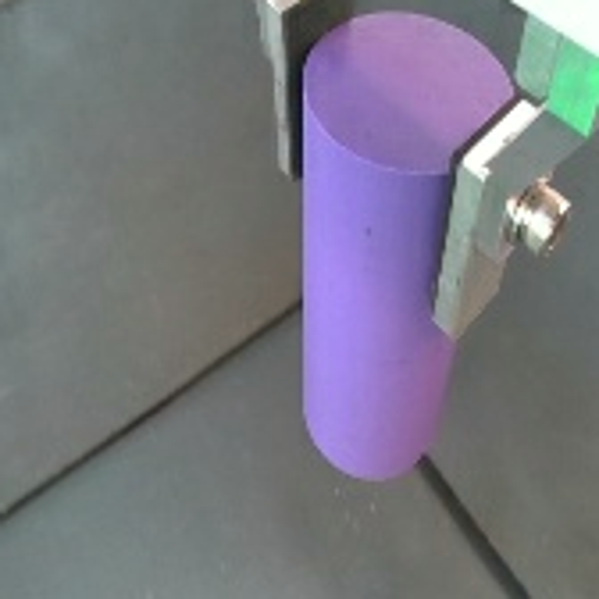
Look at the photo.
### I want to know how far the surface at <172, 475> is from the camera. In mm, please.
about 368 millimeters

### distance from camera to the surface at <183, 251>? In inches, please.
about 15.5 inches

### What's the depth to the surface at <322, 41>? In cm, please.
about 14.5 centimeters

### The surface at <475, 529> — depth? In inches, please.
about 12.9 inches

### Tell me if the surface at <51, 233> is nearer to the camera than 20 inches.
yes

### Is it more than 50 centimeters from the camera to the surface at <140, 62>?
no

